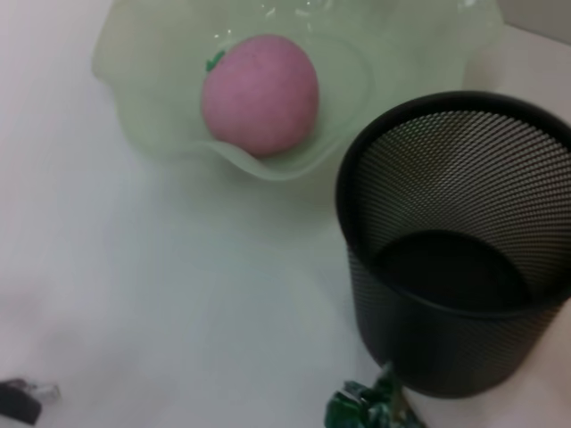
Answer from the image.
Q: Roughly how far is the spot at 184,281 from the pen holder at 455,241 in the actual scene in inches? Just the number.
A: 5.5
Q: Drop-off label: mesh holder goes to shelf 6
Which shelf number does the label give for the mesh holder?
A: The label says the mesh holder goes to shelf 6.
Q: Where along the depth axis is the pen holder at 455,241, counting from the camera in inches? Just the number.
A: 10.3
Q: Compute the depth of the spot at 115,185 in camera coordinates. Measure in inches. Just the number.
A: 12.8
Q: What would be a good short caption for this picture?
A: Wavy green bowl beside a black mesh holder
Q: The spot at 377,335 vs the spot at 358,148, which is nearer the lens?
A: spot at 358,148
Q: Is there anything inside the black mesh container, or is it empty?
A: It looks empty.
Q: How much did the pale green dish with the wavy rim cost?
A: Can't tell from the photo.
